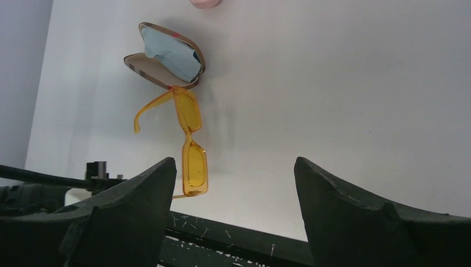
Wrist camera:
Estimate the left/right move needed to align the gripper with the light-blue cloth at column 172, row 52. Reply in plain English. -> Roughly 10.8 cm to the left for the light-blue cloth.
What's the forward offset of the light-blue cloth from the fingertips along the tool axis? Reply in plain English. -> Approx. 28.3 cm.
